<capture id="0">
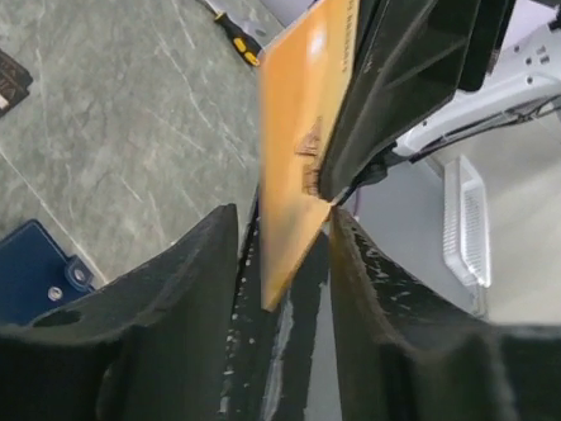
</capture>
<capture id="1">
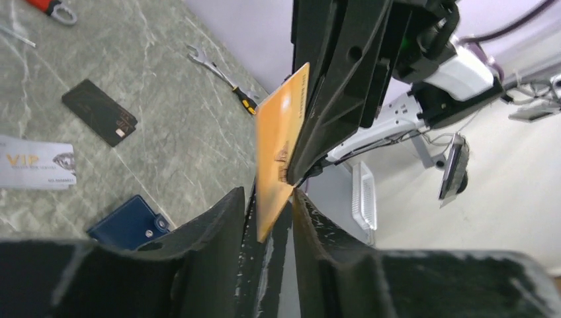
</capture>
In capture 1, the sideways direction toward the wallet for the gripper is left.
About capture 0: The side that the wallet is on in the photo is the left.
